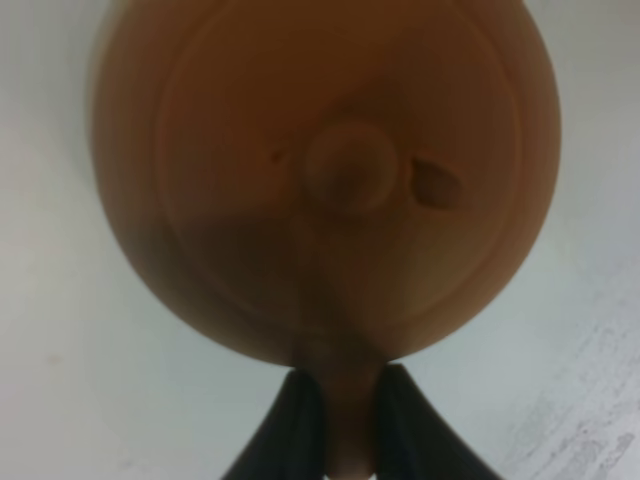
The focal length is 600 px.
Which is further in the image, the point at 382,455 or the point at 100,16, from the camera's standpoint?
the point at 100,16

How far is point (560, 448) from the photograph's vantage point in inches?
8.59

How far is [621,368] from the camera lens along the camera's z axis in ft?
0.690

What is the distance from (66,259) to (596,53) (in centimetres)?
16.3

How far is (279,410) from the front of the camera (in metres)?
0.098

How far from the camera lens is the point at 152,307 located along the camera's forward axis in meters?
0.182

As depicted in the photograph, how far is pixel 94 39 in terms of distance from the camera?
0.513 ft

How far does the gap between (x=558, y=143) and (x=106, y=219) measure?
134 millimetres

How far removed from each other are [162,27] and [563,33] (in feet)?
0.358

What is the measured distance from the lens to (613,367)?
0.688 ft

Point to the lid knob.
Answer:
(349, 170)

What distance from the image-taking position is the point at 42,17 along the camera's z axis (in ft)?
0.503

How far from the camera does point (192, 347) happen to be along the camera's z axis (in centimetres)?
18.8

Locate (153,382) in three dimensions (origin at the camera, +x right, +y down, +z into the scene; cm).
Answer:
(-5.2, 4.4, 19.0)

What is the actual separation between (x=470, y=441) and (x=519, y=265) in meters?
0.067

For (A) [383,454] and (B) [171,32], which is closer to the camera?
(A) [383,454]

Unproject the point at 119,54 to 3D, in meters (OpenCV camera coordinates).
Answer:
(-0.051, -0.048, 0.156)
